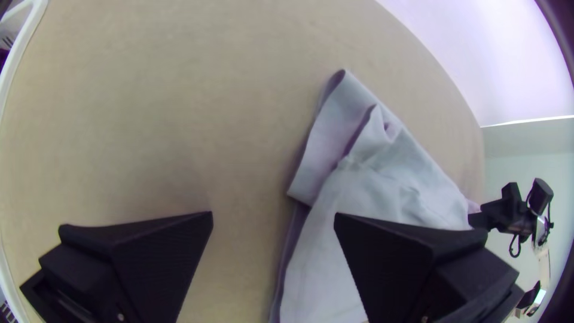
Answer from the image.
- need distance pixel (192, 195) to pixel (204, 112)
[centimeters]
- Around 5.1 centimeters.
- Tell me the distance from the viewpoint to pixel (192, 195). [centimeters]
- Looks like 11.7 centimeters.
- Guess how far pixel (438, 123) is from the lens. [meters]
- Its depth is about 0.258 meters.
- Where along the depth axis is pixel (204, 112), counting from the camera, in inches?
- Its depth is about 4.8 inches.
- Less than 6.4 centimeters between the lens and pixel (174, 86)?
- no
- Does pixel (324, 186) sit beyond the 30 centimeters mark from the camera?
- no
